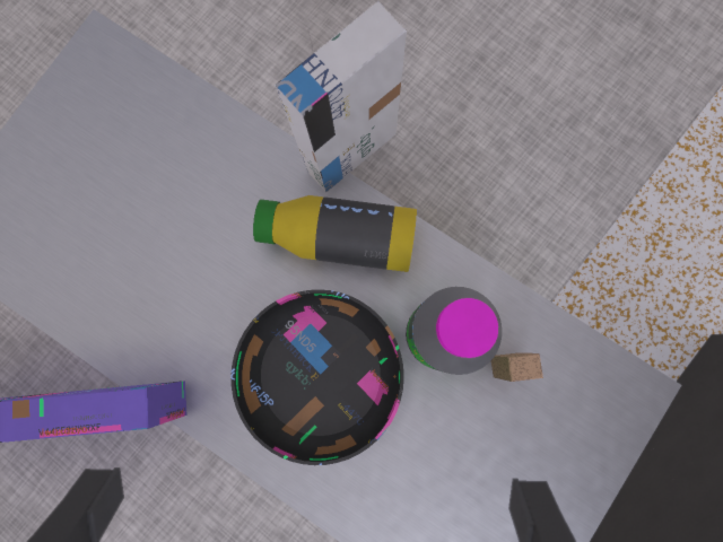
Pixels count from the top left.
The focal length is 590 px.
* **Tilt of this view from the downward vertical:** 8 deg
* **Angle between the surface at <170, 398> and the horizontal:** 90 deg
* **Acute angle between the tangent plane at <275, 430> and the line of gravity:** 38 deg
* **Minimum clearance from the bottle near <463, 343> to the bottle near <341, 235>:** 2.3 centimeters
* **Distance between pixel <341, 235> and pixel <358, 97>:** 9.5 centimeters
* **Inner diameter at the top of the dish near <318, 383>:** 11.0 centimeters
